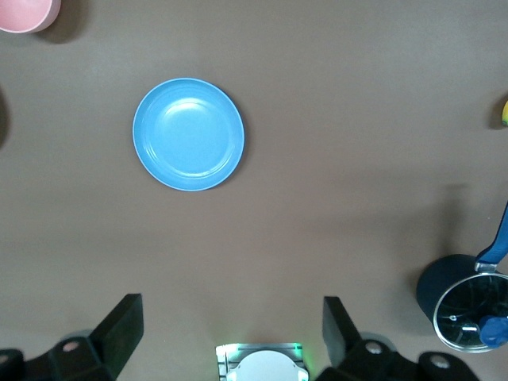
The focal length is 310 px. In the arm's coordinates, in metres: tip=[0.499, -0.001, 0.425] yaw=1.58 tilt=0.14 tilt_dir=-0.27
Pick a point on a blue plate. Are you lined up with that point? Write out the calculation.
Blue plate: at (189, 133)
Where the gripper would land: (257, 166)
Error right in the image ≈ -0.122 m
Error up in the image ≈ 0.062 m
Image right, in the arm's axes = (cos(yaw), sin(yaw)) = (cos(1.58), sin(1.58)) = (-0.009, 1.000)
Image up, in the arm's axes = (-sin(yaw), cos(yaw)) = (-1.000, -0.009)
Move = error right * image right + error up * image up = -0.122 * (-0.009, 1.000) + 0.062 * (-1.000, -0.009) = (-0.061, -0.123) m
Goal = tip + move = (0.499, -0.001) + (-0.061, -0.123) = (0.438, -0.124) m
Length of the move = sqrt((-0.061)^2 + (-0.123)^2) = 0.137 m
Lined up (within 0.02 m)? 0.137 >= 0.02, so no
